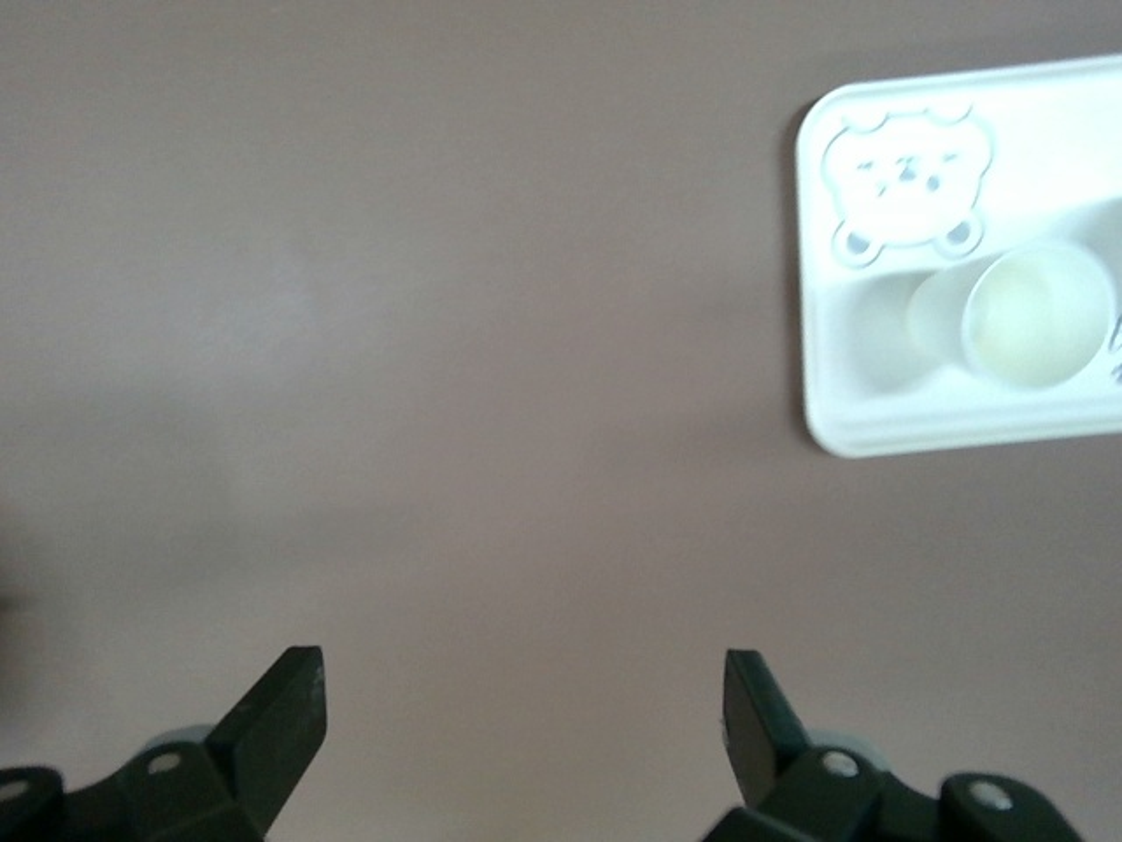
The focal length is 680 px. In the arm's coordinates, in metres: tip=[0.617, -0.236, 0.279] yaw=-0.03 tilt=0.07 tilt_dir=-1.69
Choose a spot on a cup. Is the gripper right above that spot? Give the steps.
Cup: at (1022, 316)
Where the gripper would land: (553, 455)
Offset right in the image ≈ 0.287 m
Offset up in the image ≈ 0.084 m
Image right, in the arm's axes = (cos(yaw), sin(yaw)) = (cos(-0.03), sin(-0.03)) = (1.000, -0.030)
Image up, in the arm's axes = (-sin(yaw), cos(yaw)) = (0.030, 1.000)
Move = offset right * image right + offset up * image up = 0.287 * (1.000, -0.030) + 0.084 * (0.030, 1.000) = (0.290, 0.075) m
Goal = tip + move = (0.617, -0.236) + (0.290, 0.075) = (0.907, -0.161) m
Length of the move = sqrt(0.290^2 + 0.075^2) = 0.300 m
Lined up (within 0.02 m)? 0.300 >= 0.02, so no
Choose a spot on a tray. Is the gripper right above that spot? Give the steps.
Tray: at (930, 174)
Where the gripper would land: (553, 455)
Offset right in the image ≈ 0.233 m
Offset up in the image ≈ 0.170 m
Image right, in the arm's axes = (cos(yaw), sin(yaw)) = (cos(-0.03), sin(-0.03)) = (1.000, -0.030)
Image up, in the arm's axes = (-sin(yaw), cos(yaw)) = (0.030, 1.000)
Move = offset right * image right + offset up * image up = 0.233 * (1.000, -0.030) + 0.170 * (0.030, 1.000) = (0.238, 0.163) m
Goal = tip + move = (0.617, -0.236) + (0.238, 0.163) = (0.855, -0.073) m
Length of the move = sqrt(0.238^2 + 0.163^2) = 0.288 m
Lined up (within 0.02 m)? 0.288 >= 0.02, so no
